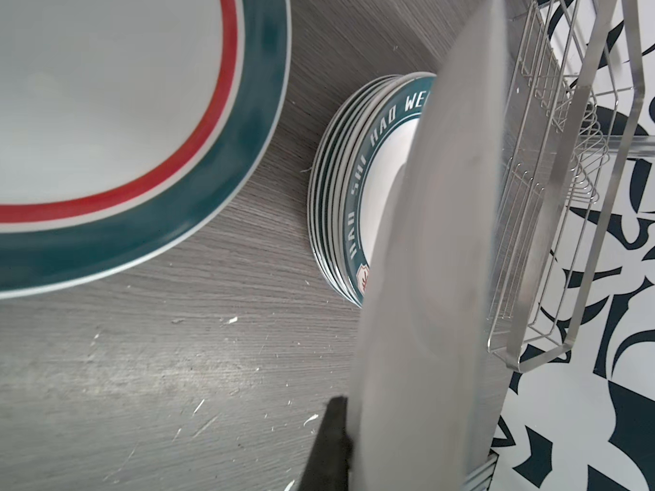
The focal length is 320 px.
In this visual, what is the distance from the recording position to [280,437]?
0.287m

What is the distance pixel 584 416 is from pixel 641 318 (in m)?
0.221

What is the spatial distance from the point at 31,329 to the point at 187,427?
10.9 cm

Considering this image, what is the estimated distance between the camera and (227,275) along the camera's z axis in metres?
0.222

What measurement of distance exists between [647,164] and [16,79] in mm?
960

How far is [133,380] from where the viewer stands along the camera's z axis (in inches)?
7.98

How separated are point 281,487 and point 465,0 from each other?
1.548 feet

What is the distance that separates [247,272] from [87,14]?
0.478ft

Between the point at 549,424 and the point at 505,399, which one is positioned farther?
the point at 505,399

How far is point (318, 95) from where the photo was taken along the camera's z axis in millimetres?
231

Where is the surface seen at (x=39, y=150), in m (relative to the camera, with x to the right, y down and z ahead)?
(-0.106, -0.033, 0.131)

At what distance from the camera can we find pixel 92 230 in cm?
13.8

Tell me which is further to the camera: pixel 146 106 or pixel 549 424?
pixel 549 424

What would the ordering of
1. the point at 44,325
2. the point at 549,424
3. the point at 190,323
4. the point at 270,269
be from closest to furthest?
the point at 44,325, the point at 190,323, the point at 270,269, the point at 549,424

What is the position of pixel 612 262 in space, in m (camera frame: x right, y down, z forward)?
(0.625, 0.035, 0.642)

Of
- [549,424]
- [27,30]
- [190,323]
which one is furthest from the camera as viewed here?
[549,424]

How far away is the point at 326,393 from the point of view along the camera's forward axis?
310mm

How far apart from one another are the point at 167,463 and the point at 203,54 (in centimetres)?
23.4

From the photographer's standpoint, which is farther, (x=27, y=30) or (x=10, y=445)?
(x=10, y=445)

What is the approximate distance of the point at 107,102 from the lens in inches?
5.49

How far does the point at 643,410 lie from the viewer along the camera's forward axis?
56.4 cm

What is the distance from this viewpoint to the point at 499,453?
0.734 meters

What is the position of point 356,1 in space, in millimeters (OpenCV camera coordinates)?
(22, -168, 230)
